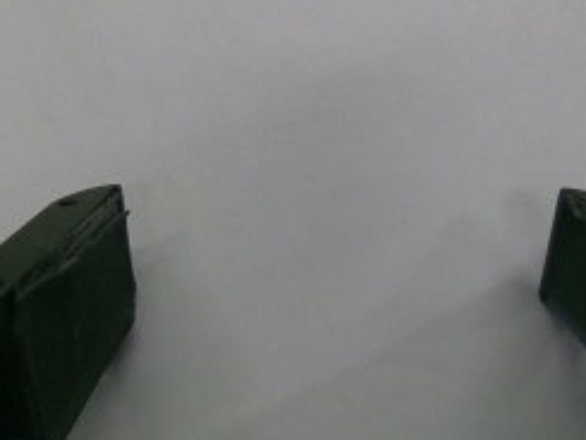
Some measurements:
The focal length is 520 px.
Prompt: Estimate how far from the lens the point at (336, 84) is. (in cm) Tell me briefly.
Response: Its depth is about 12.9 centimeters.

Prompt: Say how far the point at (364, 395) is from the point at (412, 362). (in cm) Tell me briefly.
Response: Somewhere around 1.1 centimeters.

Prompt: Depth estimate for the point at (520, 211), please. (in cm) Tell me briefly.
Response: I'd say 11.2 centimeters.

Prompt: Of the point at (111, 390) and the point at (53, 307), is the latter farther from the camera?
Response: no

